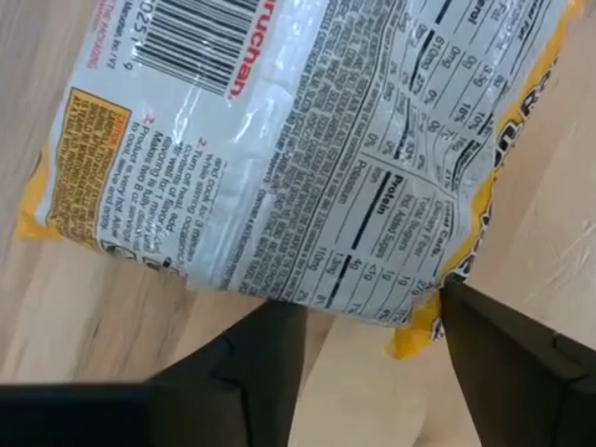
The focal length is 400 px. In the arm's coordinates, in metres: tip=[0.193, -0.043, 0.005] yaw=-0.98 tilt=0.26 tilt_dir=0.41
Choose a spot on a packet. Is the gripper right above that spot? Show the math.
Packet: at (414, 334)
Going straight down, the gripper lands at: (381, 297)
Error right in the image ≈ 0.008 m
Error up in the image ≈ -0.009 m
Image right, in the arm's axes = (cos(yaw), sin(yaw)) = (cos(-0.98), sin(-0.98)) = (0.557, -0.830)
Image up, in the arm's axes = (-sin(yaw), cos(yaw)) = (0.830, 0.557)
Move = error right · image right + error up · image up = 0.008 · (0.557, -0.830) + (-0.009) · (0.830, 0.557) = (-0.003, -0.012) m
Target = tip + move = (0.193, -0.043) + (-0.003, -0.012) = (0.190, -0.055) m
Distance to move = √((-0.003)² + (-0.012)²) = 0.012 m
Lined up (within 0.02 m)? 0.012 < 0.02, so yes
